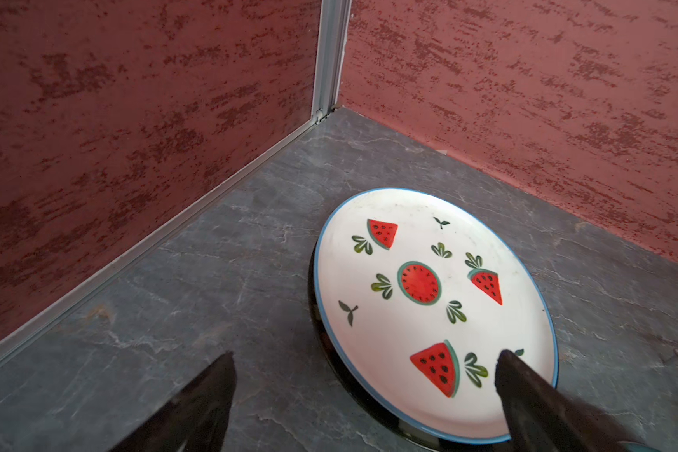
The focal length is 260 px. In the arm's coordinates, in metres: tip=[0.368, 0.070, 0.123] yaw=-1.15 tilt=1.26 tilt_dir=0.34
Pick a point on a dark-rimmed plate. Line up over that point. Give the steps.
Dark-rimmed plate: pixel (419, 320)
Going straight down, the gripper lands at: (322, 429)
Offset right in the picture ≈ 0.064 m
Offset up in the picture ≈ 0.060 m
Picture right, in the arm's axes = (cos(yaw), sin(yaw)) = (cos(-1.15), sin(-1.15)) = (0.408, -0.913)
Picture up, in the arm's axes = (-sin(yaw), cos(yaw)) = (0.913, 0.408)
Move = offset right × picture right + offset up × picture up = 0.064 × (0.408, -0.913) + 0.060 × (0.913, 0.408) = (0.081, -0.034) m
Goal = tip + move = (0.368, 0.070) + (0.081, -0.034) = (0.449, 0.036) m
Distance to move = √(0.081² + (-0.034)²) = 0.088 m
Lined up before moving (within 0.02 m)? 0.088 ≥ 0.02, so no
